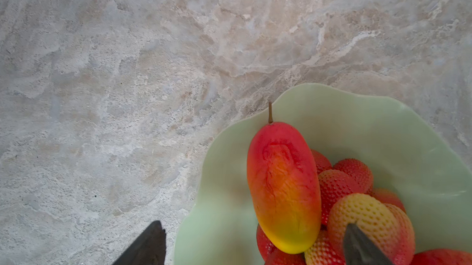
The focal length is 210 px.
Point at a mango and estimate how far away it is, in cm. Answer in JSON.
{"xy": [283, 190], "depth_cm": 12.2}
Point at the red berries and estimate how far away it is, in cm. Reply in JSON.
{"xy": [363, 216], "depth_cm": 11.8}
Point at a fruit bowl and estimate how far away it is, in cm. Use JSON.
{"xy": [393, 134], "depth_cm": 17.1}
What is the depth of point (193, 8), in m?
0.238
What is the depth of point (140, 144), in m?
0.216
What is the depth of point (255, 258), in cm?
18.9
